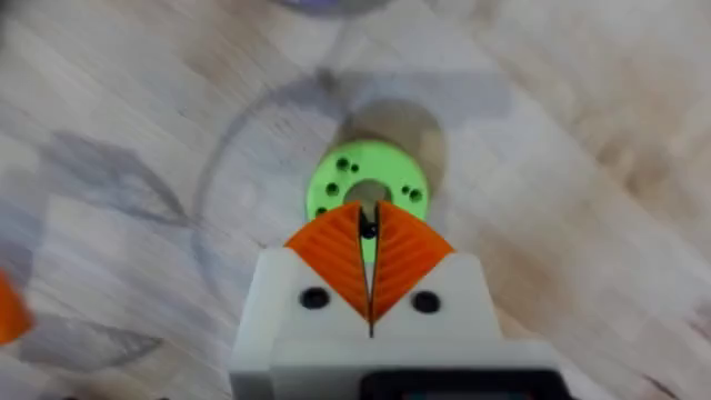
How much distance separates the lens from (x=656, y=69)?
30.7 centimetres

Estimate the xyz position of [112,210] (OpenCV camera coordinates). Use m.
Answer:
(-0.180, 0.012, 0.296)

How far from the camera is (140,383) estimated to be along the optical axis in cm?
33.2

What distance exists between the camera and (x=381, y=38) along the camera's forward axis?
0.282 m

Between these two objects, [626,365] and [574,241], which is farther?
[626,365]

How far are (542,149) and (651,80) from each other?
0.096 metres

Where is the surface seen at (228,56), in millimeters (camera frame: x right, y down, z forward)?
(-90, -94, 276)

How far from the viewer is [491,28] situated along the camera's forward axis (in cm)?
28.8

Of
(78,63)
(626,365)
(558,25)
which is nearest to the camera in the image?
(78,63)

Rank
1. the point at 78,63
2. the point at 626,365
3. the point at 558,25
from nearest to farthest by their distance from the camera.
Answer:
the point at 78,63 < the point at 558,25 < the point at 626,365

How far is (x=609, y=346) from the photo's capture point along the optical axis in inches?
14.44

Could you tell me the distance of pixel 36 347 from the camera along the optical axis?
31.7 cm

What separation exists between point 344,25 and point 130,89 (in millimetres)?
152

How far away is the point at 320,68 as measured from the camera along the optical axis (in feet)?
0.932

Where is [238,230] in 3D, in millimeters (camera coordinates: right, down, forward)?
(-93, 28, 308)

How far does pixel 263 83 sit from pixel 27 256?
0.216 meters

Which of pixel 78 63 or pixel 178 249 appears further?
pixel 178 249

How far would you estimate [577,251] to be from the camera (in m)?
0.341

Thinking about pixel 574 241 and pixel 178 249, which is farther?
pixel 574 241

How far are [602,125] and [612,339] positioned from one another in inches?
7.70

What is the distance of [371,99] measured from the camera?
29.3cm

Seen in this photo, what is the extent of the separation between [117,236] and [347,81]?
8.03 inches
